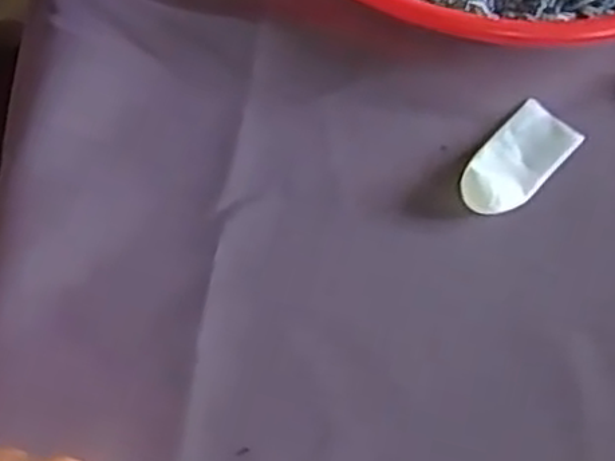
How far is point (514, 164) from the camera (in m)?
0.345
